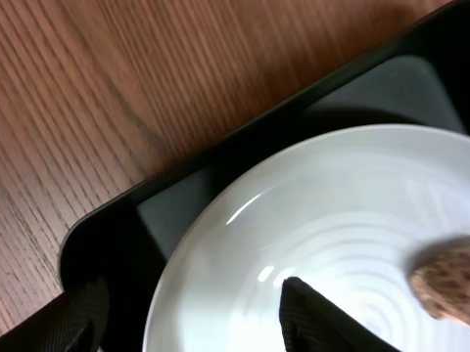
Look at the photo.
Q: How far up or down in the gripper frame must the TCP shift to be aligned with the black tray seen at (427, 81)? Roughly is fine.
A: That's 2 inches up, gripper frame.
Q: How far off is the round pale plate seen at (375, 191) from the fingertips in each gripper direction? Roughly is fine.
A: It's 3 inches right, 0 inches up and 2 inches forward.
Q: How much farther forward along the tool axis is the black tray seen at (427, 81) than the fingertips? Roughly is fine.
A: Approx. 3 inches.
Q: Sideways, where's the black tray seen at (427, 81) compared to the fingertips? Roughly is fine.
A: It comes to 4 inches right.
